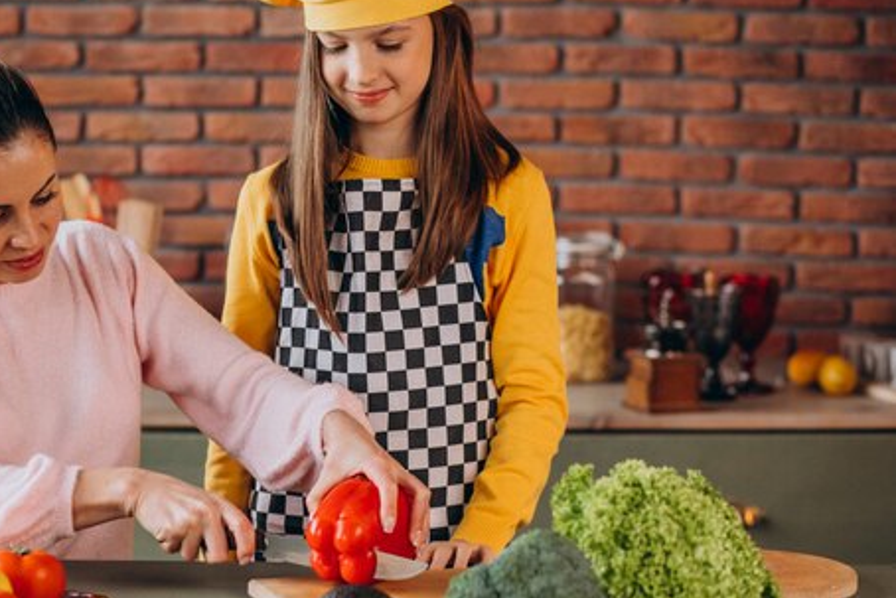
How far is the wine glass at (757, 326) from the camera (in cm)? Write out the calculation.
Edges: (754, 272), (754, 392)
True span ≈ 25.1 cm
Span in the image = 392 − 272 = 120 px
Focal length ≈ 1650 px
Depth = focal length × true span ÷ span in the image = 1650 × 25.1 ÷ 120 = 345.1 cm
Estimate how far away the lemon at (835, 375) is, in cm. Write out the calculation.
Edges: (837, 354), (837, 396)
True span ≈ 8.8 cm
Span in the image = 396 − 354 = 42 px
Depth = focal length × true span ÷ span in the image = 1650 × 8.8 ÷ 42 = 345.7 cm
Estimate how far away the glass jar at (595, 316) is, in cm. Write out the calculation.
Edges: (590, 231), (596, 382)
True span ≈ 32.6 cm
Span in the image = √((596 − 590)² + (382 − 231)²) = 151 px
Depth = focal length × true span ÷ span in the image = 1650 × 32.6 ÷ 151 = 356.2 cm
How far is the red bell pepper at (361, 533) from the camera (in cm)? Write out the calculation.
Edges: (304, 529), (411, 529)
True span ≈ 11.5 cm
Span in the image = 411 − 304 = 107 px
Depth = focal length × true span ÷ span in the image = 1650 × 11.5 ÷ 107 = 177.3 cm
